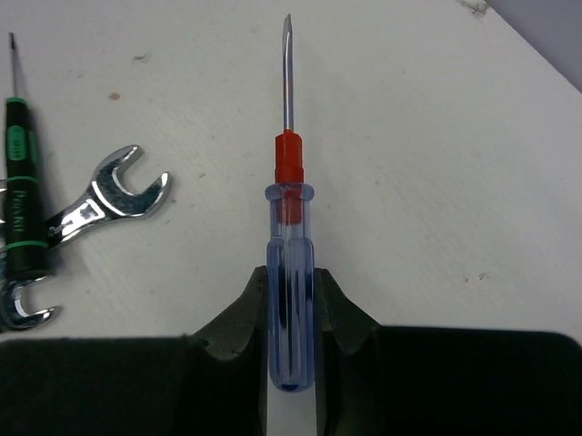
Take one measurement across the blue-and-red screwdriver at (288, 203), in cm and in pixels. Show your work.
Actual span ≈ 1.6 cm
Edge pixels: (270, 203), (308, 203)
Span in the image = 308 - 270 = 38 px
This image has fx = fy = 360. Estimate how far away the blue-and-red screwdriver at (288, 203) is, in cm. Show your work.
Distance = focal length × actual span / span in the image = 360 × 1.6 / 38 = 15.2 cm
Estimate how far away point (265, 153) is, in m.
0.192
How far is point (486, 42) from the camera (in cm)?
20.6
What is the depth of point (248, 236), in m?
0.184
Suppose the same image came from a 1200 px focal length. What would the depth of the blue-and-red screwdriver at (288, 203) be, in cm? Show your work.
Distance = focal length × actual span / span in the image = 1200 × 1.6 / 38 = 50.5 cm
